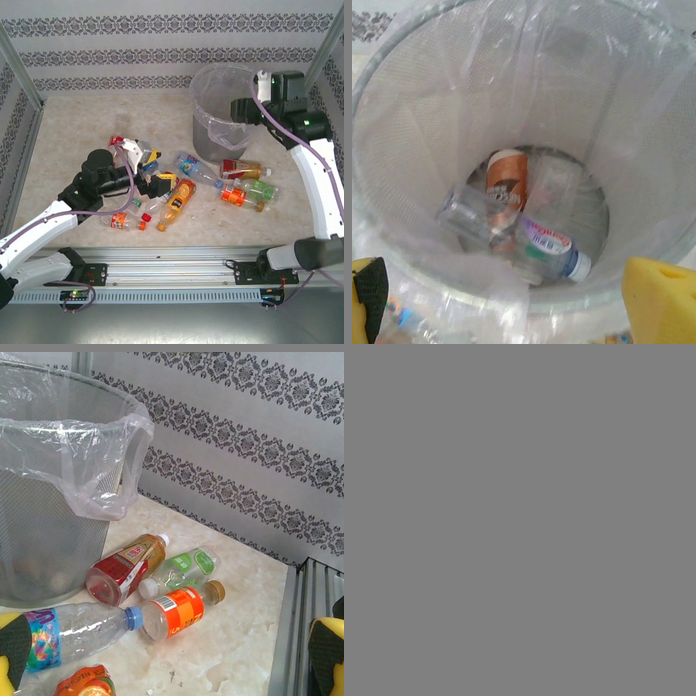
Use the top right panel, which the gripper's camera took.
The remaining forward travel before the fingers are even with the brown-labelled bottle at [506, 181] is 30.5 centimeters.
